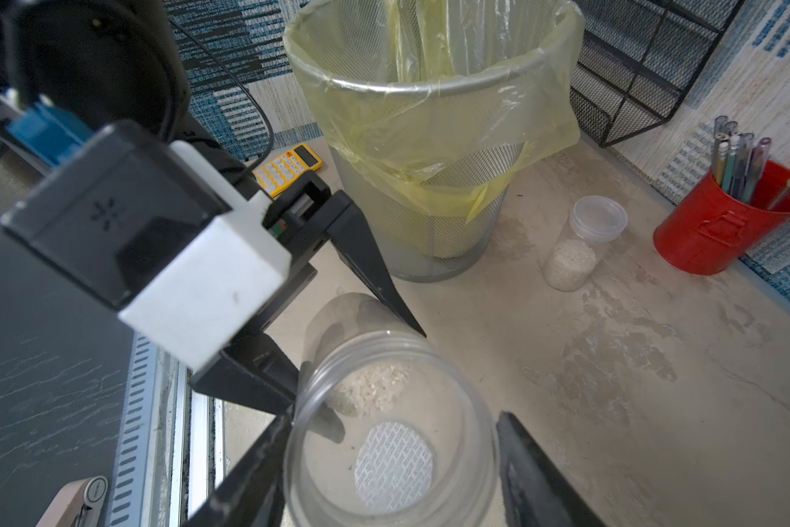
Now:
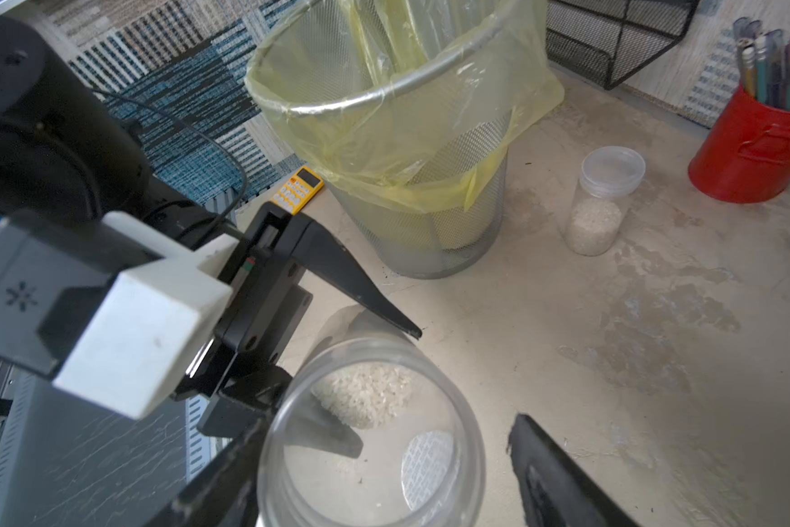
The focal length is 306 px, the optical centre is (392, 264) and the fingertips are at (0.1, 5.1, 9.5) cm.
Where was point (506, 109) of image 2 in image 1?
[524, 139]
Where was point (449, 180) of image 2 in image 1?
[460, 189]
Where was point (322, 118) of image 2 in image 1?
[363, 97]
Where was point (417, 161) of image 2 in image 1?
[439, 163]
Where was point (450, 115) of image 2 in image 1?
[480, 129]
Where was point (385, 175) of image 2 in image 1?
[405, 169]
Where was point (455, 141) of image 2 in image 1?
[476, 154]
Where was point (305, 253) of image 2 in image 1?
[339, 231]
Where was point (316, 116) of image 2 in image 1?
[358, 93]
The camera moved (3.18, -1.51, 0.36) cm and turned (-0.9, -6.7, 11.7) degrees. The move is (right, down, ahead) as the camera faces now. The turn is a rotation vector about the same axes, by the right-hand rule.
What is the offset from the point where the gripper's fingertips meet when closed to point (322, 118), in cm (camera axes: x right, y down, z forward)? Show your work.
In image 1: (363, 97)
Lens distortion: small
Without the rotation = (363, 97) rotated by (0.9, 6.7, -11.7) degrees = (365, 98)
Parallax in x = 365 − 322 = 43 px
Pixels from centre = 365 − 392 = -27 px
Depth = (focal length × move right − pixels from centre × move ahead) / parallax = (306 × 3.18 − (-27) × 0.36) / 43 = (973.08 − (-9.72)) / 43 = 982.8 / 43 = 22.9 cm
Right of the camera ≈ -5.2 cm
Down from the camera ≈ -10.1 cm
Offset = (right, down, depth) − fingertips = (-5.2, -10.1, 22.9) − (0.1, 5.1, 9.5) = (-5.3, -15.2, 13.4) cm
Would closing now pinch that exact spot? no
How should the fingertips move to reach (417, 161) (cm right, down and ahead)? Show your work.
In image 1: (439, 163)
Lens distortion: small
Without the rotation = (439, 163) rotated by (0.9, 6.7, -11.7) degrees = (454, 144)
Parallax in x = 454 − 417 = 37 px
Pixels from centre = 454 − 392 = 62 px
Depth = (focal length × move right − pixels from centre × move ahead) / parallax = (306 × 3.18 − 62 × 0.36) / 37 = (973.08 − 22.32) / 37 = 950.76 / 37 = 25.7 cm
Right of the camera ≈ 2.1 cm
Down from the camera ≈ -8.0 cm
Offset = (right, down, depth) − fingertips = (2.1, -8.0, 25.7) − (0.1, 5.1, 9.5) = (2.0, -13.1, 16.2) cm
Would closing now pinch that exact spot? no
